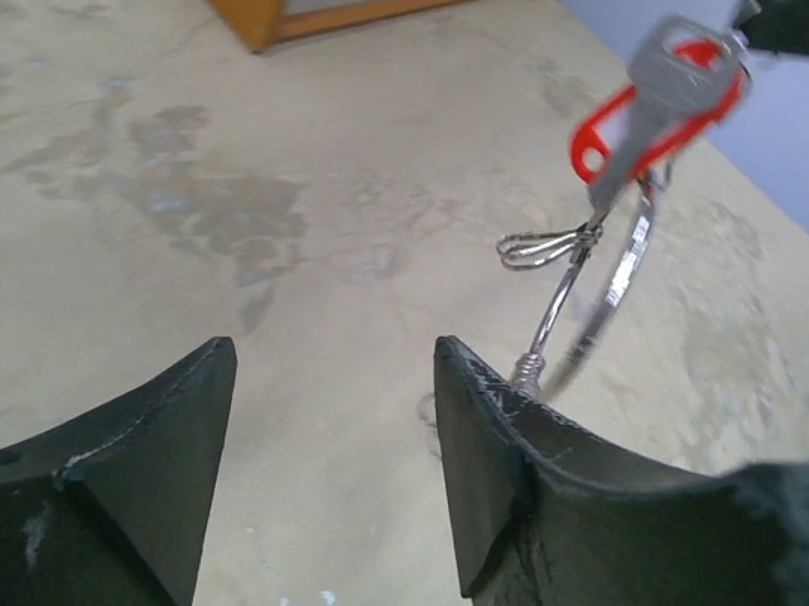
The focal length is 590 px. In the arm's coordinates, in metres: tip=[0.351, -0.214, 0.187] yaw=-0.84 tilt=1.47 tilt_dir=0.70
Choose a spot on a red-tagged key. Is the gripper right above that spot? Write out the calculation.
Red-tagged key: pixel (658, 105)
Spot straight below the gripper: (231, 506)
Offset right in the image ≈ 0.069 m
Offset up in the image ≈ 0.053 m
Image right, in the arm's axes = (cos(yaw), sin(yaw)) = (cos(-0.84), sin(-0.84)) = (0.667, -0.745)
Image up, in the arm's axes = (-sin(yaw), cos(yaw)) = (0.745, 0.667)
Move = offset right · image right + offset up · image up = 0.069 · (0.667, -0.745) + 0.053 · (0.745, 0.667) = (0.086, -0.016) m
Goal = tip + move = (0.351, -0.214) + (0.086, -0.016) = (0.437, -0.230) m
Distance to move = √(0.086² + (-0.016)²) = 0.087 m
Lined up (within 0.02 m)? 0.087 ≥ 0.02, so no
